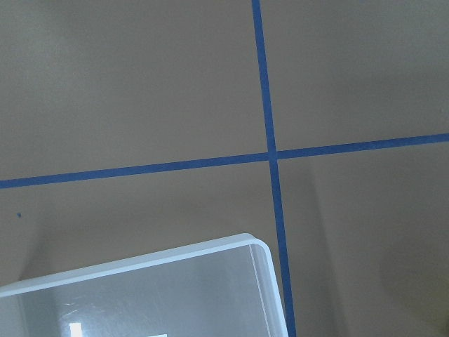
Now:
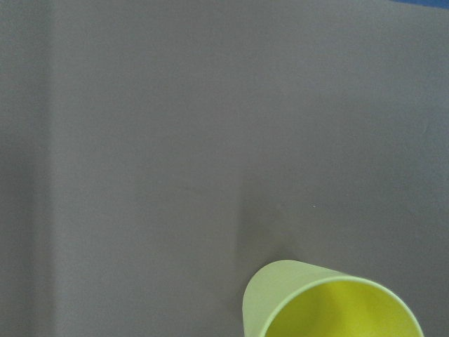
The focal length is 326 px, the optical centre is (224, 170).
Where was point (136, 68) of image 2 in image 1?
[368, 210]
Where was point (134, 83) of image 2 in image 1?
[368, 218]
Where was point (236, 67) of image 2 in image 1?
[422, 198]
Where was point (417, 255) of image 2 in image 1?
out of view
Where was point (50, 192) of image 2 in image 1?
[337, 284]
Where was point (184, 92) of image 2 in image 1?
[396, 218]
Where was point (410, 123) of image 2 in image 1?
out of view
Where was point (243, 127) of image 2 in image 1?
[432, 231]
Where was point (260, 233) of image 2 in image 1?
out of view
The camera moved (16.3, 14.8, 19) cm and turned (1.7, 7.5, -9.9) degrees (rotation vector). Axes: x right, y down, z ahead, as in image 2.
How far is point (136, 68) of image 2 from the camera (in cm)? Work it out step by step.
Same point in image 1: (368, 210)
Lens distortion: small
Corrected for the turn = (368, 210) rotated by (-1.7, -7.5, 9.9) degrees = (311, 237)
Disparity in x = 311 - 136 = 175 px
Pixels from centre = 311 - 224 = 87 px
Depth = (focal length * move right - pixels from centre * move ahead) / disparity = (326 * 16.3 - 87 * 19) / 175 = (5313.8 - 1653) / 175 = 3660.8 / 175 = 20.9 cm
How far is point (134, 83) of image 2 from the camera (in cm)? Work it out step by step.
Same point in image 1: (368, 218)
Lens distortion: small
Corrected for the turn = (368, 218) rotated by (-1.7, -7.5, 9.9) degrees = (310, 245)
Disparity in x = 310 - 134 = 176 px
Pixels from centre = 310 - 224 = 86 px
Depth = (focal length * move right - pixels from centre * move ahead) / disparity = (326 * 16.3 - 86 * 19) / 176 = (5313.8 - 1634) / 176 = 3679.8 / 176 = 20.9 cm
